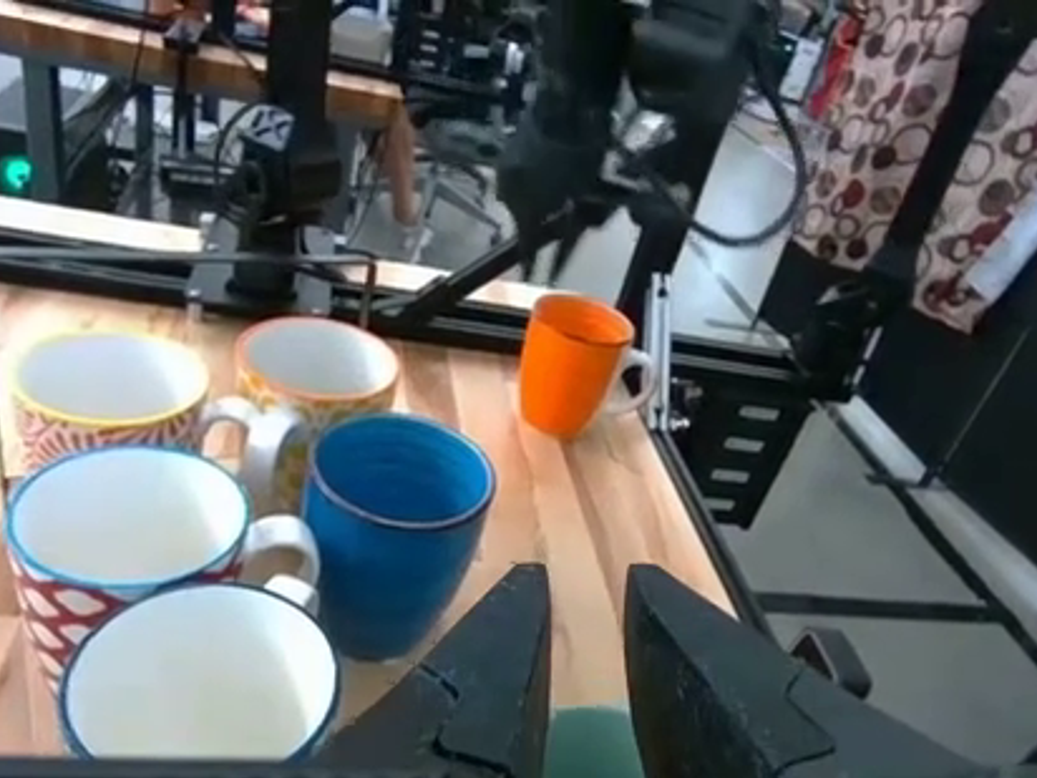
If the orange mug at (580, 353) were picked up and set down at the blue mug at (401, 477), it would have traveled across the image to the left.
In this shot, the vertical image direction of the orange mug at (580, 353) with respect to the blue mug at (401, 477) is up.
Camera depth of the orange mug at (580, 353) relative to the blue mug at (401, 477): farther.
